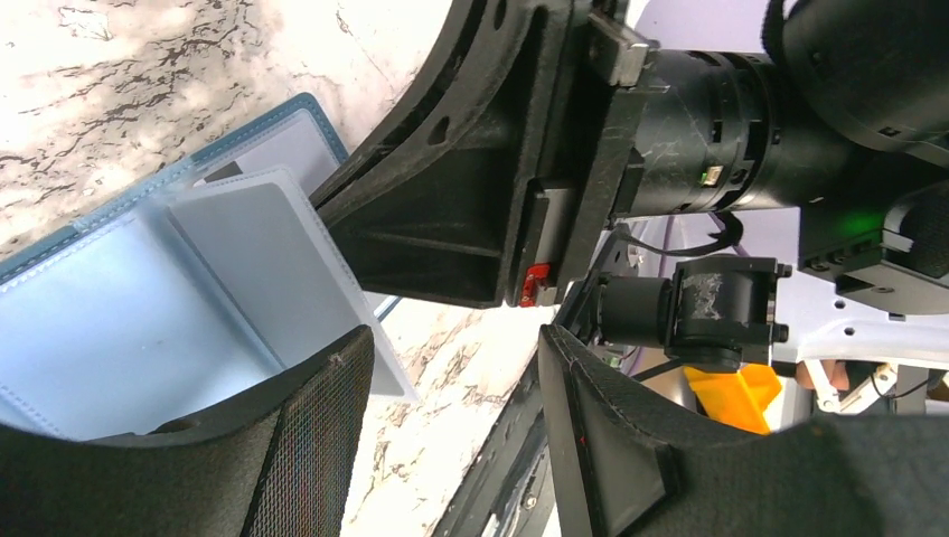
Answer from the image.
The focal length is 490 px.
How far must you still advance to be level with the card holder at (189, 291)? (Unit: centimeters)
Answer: 1.8 centimeters
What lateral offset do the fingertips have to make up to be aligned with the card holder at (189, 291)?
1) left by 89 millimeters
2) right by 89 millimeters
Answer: 1
